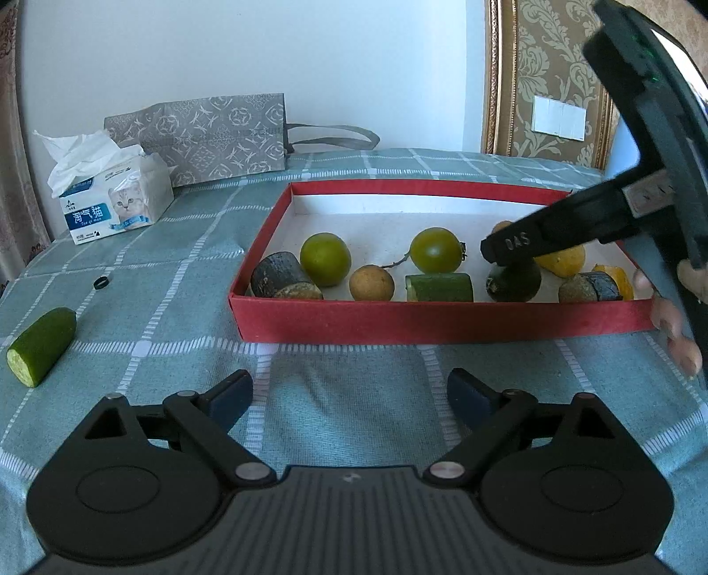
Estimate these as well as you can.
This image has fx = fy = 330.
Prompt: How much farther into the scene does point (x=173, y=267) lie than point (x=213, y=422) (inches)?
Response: Roughly 7.1 inches farther from the camera.

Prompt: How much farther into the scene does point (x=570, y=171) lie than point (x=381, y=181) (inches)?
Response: Roughly 8.5 inches farther from the camera.

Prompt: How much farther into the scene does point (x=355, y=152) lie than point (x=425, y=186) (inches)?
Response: Roughly 9.1 inches farther from the camera.

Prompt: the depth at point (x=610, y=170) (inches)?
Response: Roughly 18.3 inches from the viewpoint.

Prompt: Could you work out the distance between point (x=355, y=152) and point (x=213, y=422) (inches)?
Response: Around 21.7 inches, point to point.

